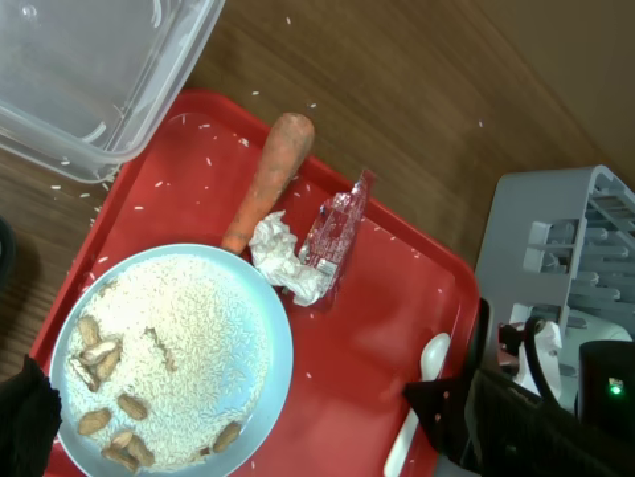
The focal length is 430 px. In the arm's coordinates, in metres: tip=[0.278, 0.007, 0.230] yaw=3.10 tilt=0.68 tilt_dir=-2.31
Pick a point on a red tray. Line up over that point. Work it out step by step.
Red tray: at (408, 298)
Where the gripper would land: (109, 300)
Gap right in the image ≈ 0.300 m
Gap up in the image ≈ -0.011 m
Image right, in the arm's axes = (cos(yaw), sin(yaw)) = (cos(3.10), sin(3.10)) = (-0.999, 0.042)
Image up, in the arm's axes = (-sin(yaw), cos(yaw)) = (-0.042, -0.999)
Move = gap right × image right + gap up × image up = 0.300 × (-0.999, 0.042) + (-0.011) × (-0.042, -0.999) = (-0.299, 0.024) m
Target = tip + move = (0.278, 0.007) + (-0.299, 0.024) = (-0.021, 0.031) m
Distance to move = √((-0.299)² + 0.024²) = 0.300 m
Lined up already (within 0.02 m)? 0.300 ≥ 0.02, so no
